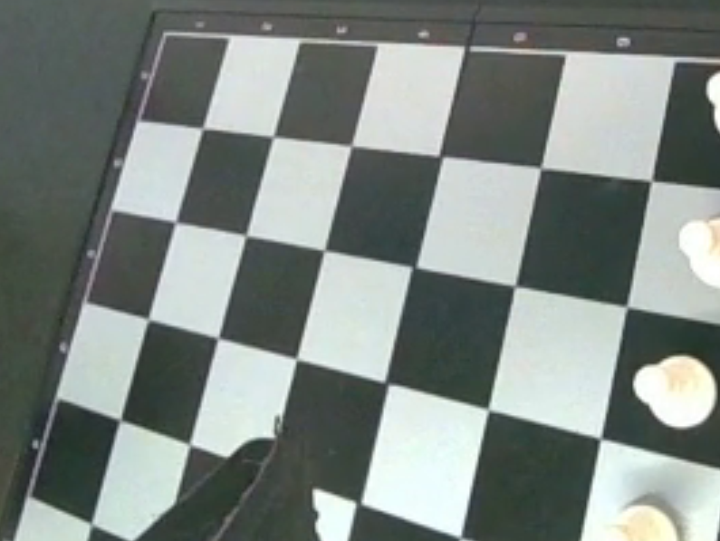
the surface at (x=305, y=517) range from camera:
10.6cm
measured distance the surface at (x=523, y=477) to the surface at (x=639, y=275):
5.6cm
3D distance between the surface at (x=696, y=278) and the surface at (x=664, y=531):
5.7cm
